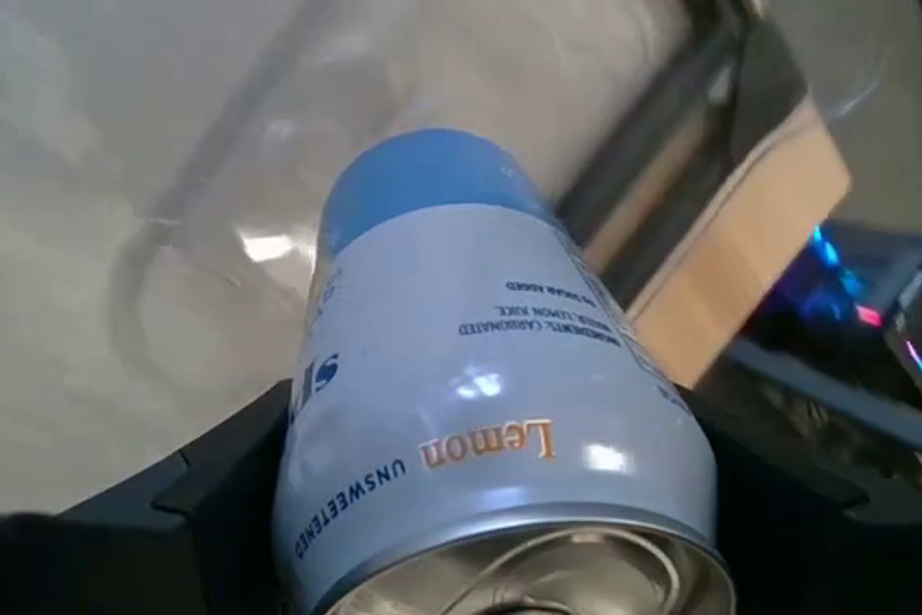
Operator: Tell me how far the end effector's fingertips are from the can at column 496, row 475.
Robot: 4.8 centimeters.
